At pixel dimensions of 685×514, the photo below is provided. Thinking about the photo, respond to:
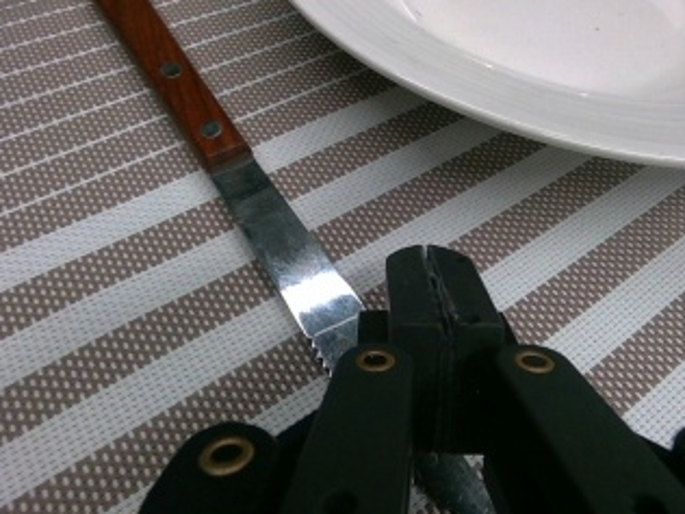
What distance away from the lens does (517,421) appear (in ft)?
0.198

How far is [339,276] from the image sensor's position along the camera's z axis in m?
0.115

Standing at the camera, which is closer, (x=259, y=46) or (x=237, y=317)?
(x=237, y=317)

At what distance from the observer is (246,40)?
161 millimetres

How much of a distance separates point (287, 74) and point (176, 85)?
0.112 feet

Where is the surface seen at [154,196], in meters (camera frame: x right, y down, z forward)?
(-0.049, -0.016, 0.129)

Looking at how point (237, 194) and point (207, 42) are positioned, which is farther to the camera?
point (207, 42)

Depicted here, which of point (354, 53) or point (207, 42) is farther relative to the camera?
point (207, 42)

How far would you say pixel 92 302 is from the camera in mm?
114

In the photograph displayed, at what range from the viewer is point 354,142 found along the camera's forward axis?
13.9 cm

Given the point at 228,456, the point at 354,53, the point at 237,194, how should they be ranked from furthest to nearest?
the point at 237,194 → the point at 354,53 → the point at 228,456

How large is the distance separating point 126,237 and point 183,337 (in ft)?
0.105

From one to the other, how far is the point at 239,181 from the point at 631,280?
107 millimetres

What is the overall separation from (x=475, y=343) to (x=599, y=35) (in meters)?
0.139

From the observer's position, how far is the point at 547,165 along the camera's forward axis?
135mm

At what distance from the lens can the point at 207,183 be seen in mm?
131

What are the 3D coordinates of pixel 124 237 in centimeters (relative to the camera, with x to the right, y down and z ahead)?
(-5.4, -0.5, 12.3)

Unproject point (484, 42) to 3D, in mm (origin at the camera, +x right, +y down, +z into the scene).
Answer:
(47, -71, 151)

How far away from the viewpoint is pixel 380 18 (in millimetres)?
121

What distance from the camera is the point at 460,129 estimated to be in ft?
0.466

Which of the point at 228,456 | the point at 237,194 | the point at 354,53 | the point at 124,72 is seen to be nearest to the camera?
the point at 228,456

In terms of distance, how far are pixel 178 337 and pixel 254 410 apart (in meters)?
0.025

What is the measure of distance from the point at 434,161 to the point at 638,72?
0.255 feet
